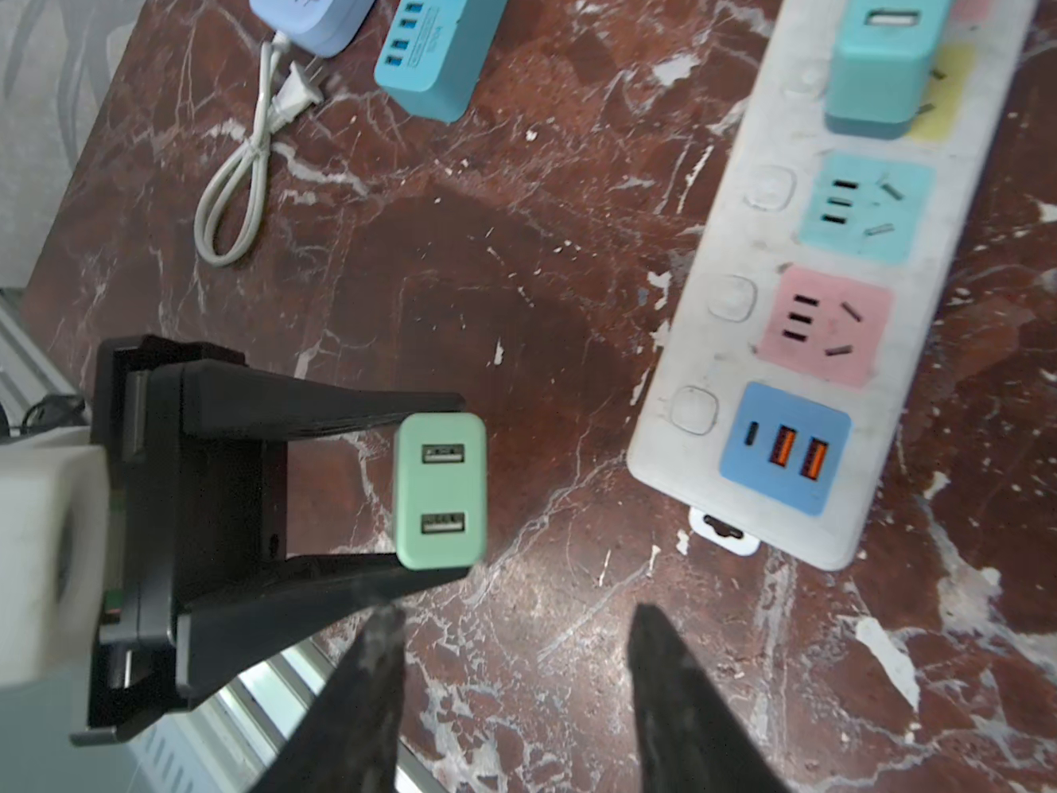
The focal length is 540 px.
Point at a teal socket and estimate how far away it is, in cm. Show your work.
Location: (865, 204)
Edge pixels: (852, 255), (880, 158)
Size in the image = √((880 - 852)² + (255 - 158)²) = 101 px
Physical size ≈ 3.4 cm
Depth = focal length · physical size / size in the image = 540 · 3.4 / 101 = 18.2 cm
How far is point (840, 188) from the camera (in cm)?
19.5
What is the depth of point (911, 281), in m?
0.180
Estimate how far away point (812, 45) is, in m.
0.208
